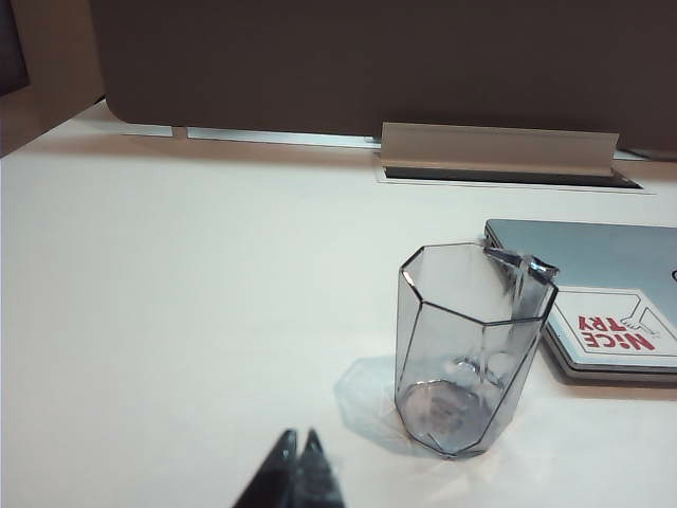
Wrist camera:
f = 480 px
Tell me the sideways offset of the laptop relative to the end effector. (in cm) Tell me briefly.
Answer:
Probably 20.7 centimetres right.
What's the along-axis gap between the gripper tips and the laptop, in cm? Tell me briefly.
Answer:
Something like 23.3 centimetres.
